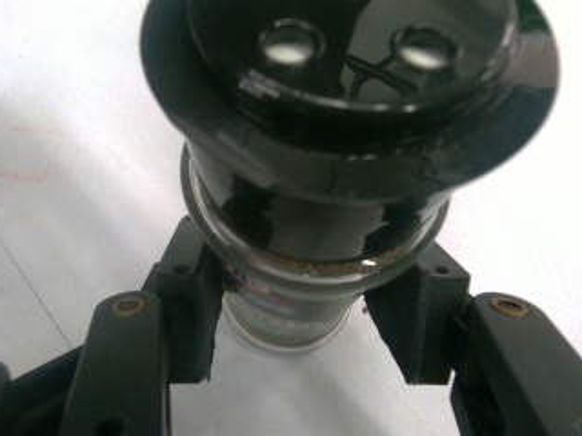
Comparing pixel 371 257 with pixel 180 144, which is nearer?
pixel 371 257

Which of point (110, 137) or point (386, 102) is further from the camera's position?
point (110, 137)

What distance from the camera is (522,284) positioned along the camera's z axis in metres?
0.14

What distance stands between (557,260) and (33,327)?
17.9 centimetres

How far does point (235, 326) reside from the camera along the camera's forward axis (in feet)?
0.40

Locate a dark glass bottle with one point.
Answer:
(310, 227)

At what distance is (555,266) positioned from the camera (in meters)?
0.14

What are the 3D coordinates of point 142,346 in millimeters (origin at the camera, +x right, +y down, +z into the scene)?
(-21, 18, 54)

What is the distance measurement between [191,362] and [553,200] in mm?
150

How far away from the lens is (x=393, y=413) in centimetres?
11.8

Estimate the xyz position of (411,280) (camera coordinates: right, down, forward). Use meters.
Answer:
(0.022, 0.012, 0.076)

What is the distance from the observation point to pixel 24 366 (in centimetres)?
11.4

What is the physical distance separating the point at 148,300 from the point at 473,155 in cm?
5.2

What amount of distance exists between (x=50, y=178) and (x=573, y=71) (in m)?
0.23

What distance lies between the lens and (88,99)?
163mm

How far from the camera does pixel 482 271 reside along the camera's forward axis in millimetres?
142

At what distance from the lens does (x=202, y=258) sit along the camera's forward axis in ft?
0.24

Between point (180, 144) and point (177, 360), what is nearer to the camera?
point (177, 360)
